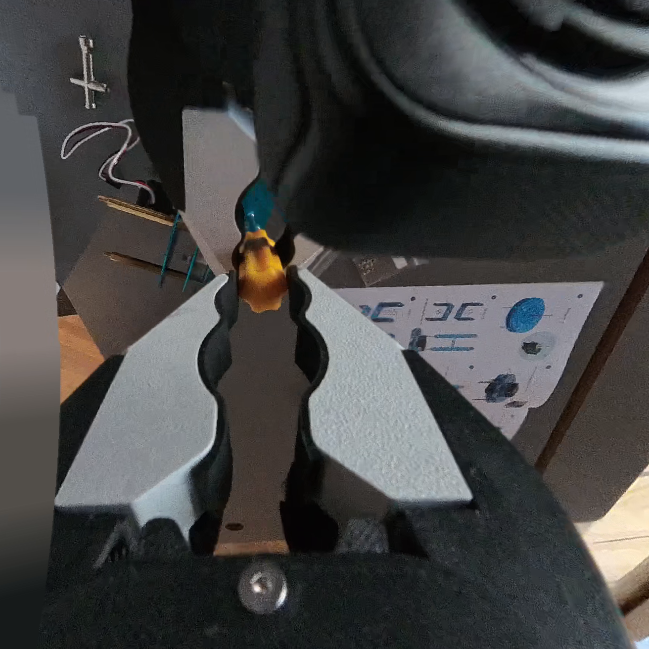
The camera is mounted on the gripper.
**Distance from camera: which is greater, pixel (554, 377) or pixel (567, 270)? Reply in plain English.**
Pixel (554, 377) is further.

**Pixel (236, 495) is how far from the camera? Reply in plain English.**
That's 69.5 cm.

**What's the camera depth reading for pixel (175, 324)? Reply in plain English.**
Maybe 10.0 cm.

**If I'm looking through this camera, how far away is pixel (621, 555)? Reply in plain English.**
It's 422.7 cm away.

**Report the depth value at pixel (361, 506). Reply in plain English.**
The depth is 6.9 cm.

**Find the real distance, not the image one, between pixel (508, 460) and pixel (361, 506). Reply in plain English.**
About 2.8 cm, straight-line.

**Is pixel (508, 460) nearer than 3.5 cm to the camera or not? Return a boolean.**
false

**Tell me how far it is between pixel (175, 324) and pixel (554, 377). Reply in plain English.**
Just about 53.0 cm.

